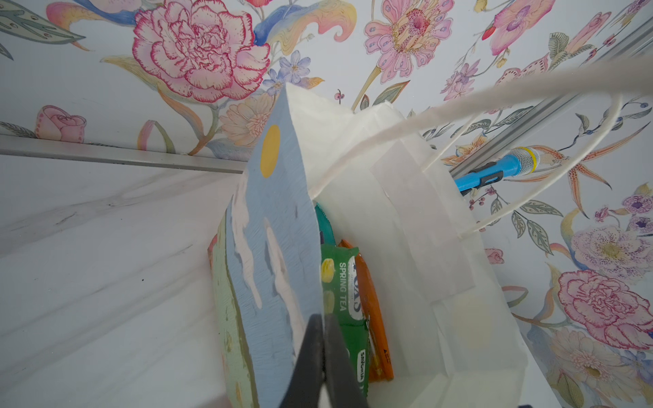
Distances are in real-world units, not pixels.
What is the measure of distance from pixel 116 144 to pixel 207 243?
0.210m

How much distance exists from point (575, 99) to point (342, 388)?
82.3 cm

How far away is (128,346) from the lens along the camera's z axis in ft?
0.792

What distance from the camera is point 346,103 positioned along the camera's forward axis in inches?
17.27

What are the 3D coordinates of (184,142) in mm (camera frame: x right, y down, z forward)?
(-238, -89, 392)

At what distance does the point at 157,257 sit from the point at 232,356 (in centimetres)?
17.1

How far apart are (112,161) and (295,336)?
1.312ft

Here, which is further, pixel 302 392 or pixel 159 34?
pixel 159 34

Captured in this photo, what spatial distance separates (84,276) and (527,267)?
903mm

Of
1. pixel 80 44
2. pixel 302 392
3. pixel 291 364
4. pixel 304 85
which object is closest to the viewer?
pixel 302 392

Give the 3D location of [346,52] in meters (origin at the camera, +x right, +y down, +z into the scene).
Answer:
(0.035, -0.213, 0.358)

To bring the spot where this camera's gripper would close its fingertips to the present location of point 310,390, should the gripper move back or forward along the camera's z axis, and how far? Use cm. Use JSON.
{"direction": "back", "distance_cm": 3.3}

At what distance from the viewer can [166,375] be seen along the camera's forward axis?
244 mm

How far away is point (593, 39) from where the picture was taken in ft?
1.516

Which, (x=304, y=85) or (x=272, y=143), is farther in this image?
(x=304, y=85)

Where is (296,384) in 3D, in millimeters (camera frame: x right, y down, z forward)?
(-7, 47, 63)

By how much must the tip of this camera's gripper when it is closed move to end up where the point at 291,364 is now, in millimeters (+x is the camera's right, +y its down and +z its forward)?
(-14, 22, 14)

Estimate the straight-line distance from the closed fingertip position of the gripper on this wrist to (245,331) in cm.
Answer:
9.5

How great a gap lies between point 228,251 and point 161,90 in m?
0.268

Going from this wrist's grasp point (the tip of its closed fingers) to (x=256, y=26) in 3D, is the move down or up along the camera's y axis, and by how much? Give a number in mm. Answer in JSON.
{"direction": "up", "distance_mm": 257}

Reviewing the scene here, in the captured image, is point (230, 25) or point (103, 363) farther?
point (230, 25)

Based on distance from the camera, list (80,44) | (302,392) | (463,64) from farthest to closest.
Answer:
(463,64)
(80,44)
(302,392)

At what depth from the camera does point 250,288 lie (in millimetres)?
146

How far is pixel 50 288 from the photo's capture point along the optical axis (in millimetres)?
236

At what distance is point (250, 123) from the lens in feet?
1.323

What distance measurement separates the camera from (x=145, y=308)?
0.263 metres

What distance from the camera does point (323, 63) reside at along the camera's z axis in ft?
1.183
